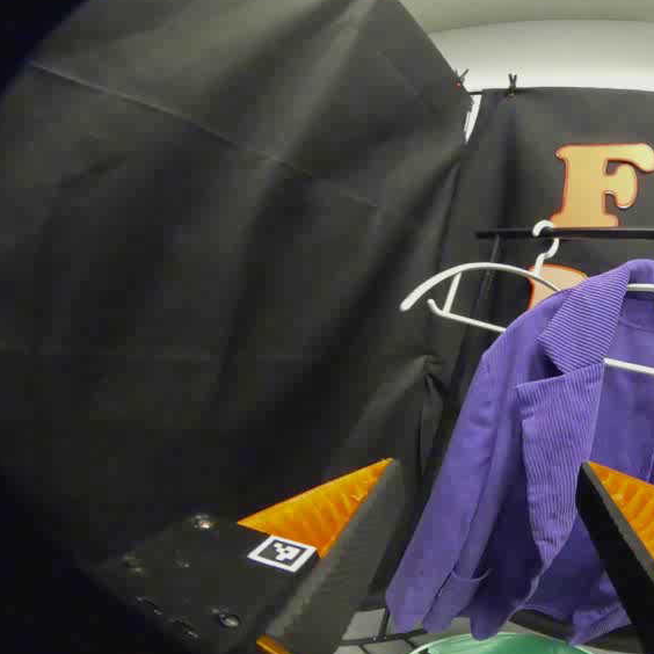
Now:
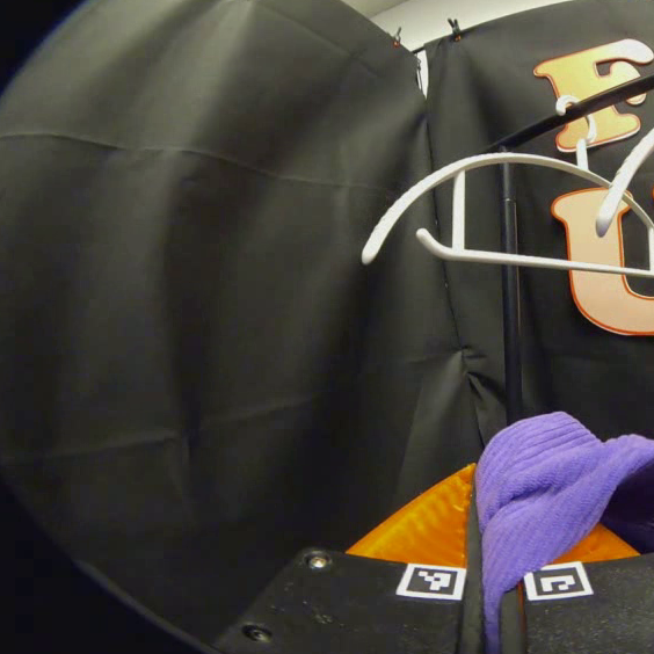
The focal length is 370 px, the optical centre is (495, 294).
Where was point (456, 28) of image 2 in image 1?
[512, 84]
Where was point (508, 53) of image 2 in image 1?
[544, 125]
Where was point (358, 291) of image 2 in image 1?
[369, 292]
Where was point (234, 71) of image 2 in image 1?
[328, 98]
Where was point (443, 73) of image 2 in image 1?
[487, 124]
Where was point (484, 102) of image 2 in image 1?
[509, 164]
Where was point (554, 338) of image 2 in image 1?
hidden
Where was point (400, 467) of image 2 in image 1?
[350, 433]
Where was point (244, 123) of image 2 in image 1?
[325, 147]
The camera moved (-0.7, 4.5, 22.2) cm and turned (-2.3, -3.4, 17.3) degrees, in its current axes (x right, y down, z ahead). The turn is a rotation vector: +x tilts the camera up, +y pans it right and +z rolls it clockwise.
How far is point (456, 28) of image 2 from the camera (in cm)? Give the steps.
In image 1: (512, 84)
Lens distortion: too large to triangulate
Depth by eye ≈ 79.5 cm
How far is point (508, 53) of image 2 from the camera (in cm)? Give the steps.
In image 1: (544, 125)
Lens distortion: too large to triangulate
Depth by eye ≈ 72.3 cm
